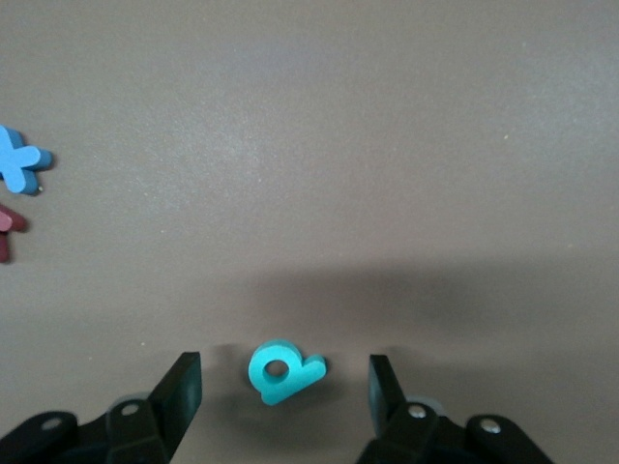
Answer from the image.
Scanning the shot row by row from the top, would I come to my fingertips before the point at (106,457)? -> Yes
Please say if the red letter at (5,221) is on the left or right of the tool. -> Left
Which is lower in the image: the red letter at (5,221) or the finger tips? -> The finger tips
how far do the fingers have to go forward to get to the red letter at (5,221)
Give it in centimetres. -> ~1.2 centimetres
